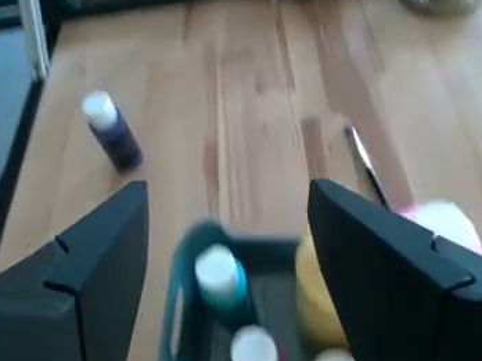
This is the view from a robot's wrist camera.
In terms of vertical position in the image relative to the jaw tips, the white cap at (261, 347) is further down.
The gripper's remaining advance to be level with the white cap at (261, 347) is 0.102 metres.
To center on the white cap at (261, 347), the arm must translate right.
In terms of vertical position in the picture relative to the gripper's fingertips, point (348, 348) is further down.
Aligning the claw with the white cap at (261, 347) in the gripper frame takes 0.028 metres to the right and 0.161 metres down.
